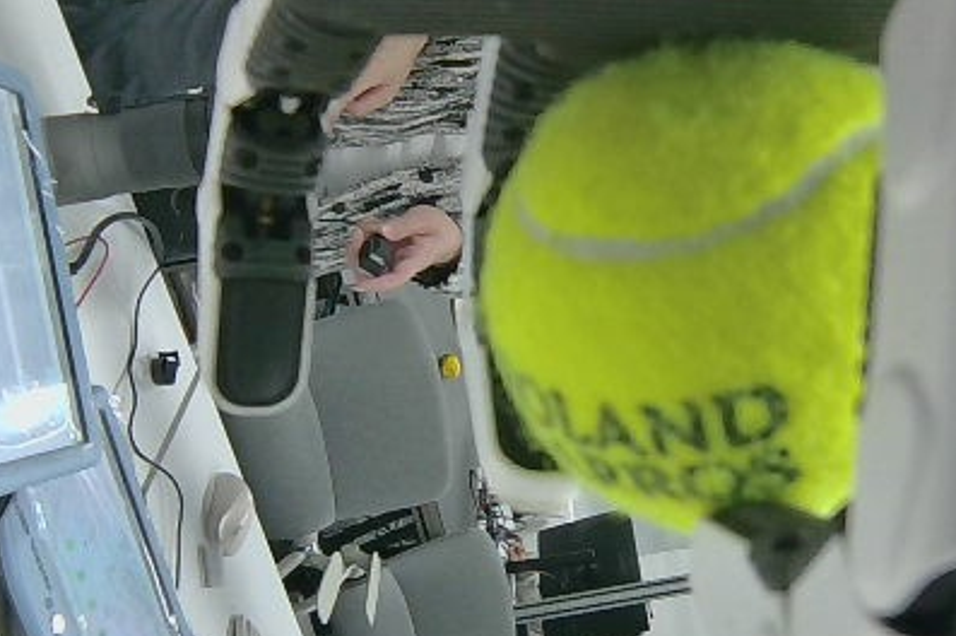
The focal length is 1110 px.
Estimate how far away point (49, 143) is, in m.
0.986
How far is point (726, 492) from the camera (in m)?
0.115
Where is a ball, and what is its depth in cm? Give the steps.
Pixel: (680, 295)
Opposite edges: (656, 520), (695, 47)
Apparent size = √((695 - 656)² + (520 - 47)²) = 475 px
True size ≈ 5.0 cm
Depth = focal length × true size / apparent size = 1110 × 5.0 / 475 = 11.7 cm
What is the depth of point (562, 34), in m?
0.108
